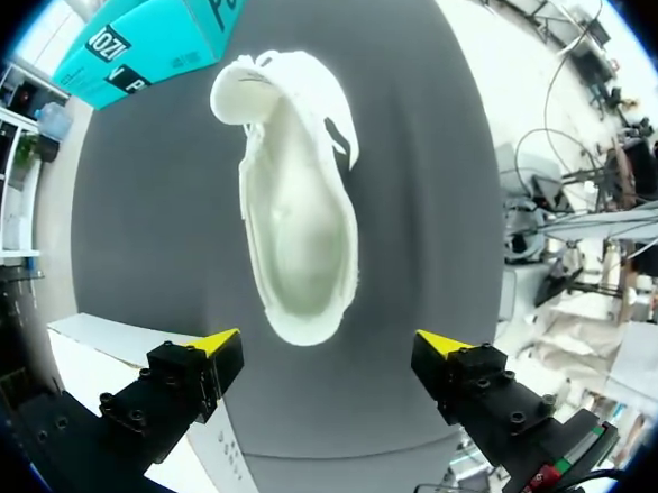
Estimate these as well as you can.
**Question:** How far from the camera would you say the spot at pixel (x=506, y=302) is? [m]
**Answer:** Roughly 0.776 metres from the viewpoint.

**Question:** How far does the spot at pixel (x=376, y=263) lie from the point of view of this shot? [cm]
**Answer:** Close to 25.2 centimetres.

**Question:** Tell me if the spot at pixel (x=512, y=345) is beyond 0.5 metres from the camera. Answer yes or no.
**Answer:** Yes

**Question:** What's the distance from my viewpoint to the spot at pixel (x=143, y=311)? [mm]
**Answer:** I'd say 238 millimetres.

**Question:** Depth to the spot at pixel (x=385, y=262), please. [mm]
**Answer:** Approximately 253 millimetres.

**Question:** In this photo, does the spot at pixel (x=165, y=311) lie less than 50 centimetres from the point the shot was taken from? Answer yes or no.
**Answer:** Yes

